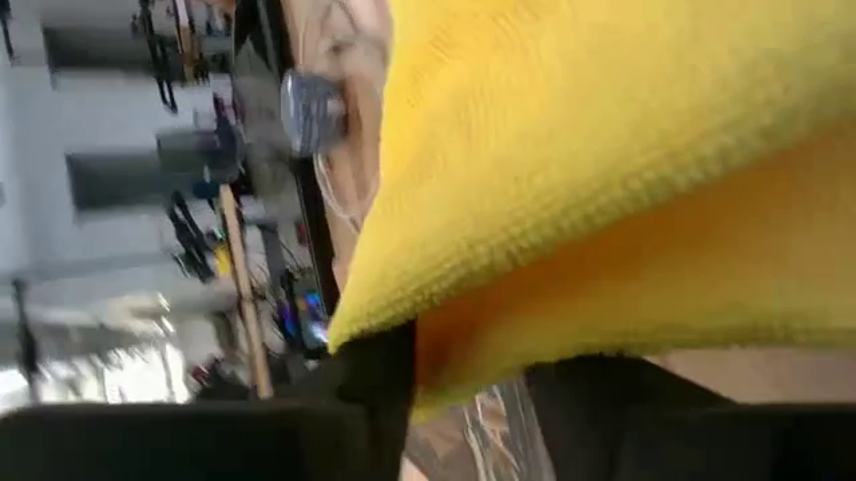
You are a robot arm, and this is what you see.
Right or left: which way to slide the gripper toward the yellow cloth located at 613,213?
right
